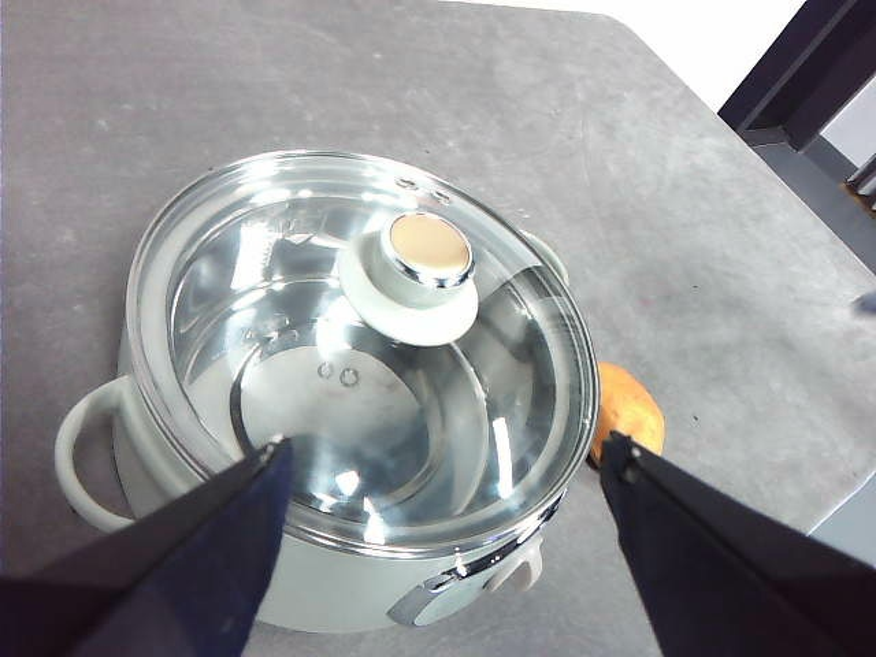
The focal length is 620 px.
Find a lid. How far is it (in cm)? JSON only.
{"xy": [363, 349], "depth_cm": 43.2}
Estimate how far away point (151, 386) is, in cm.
25.4
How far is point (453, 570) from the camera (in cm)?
26.6
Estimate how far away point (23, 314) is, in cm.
39.0
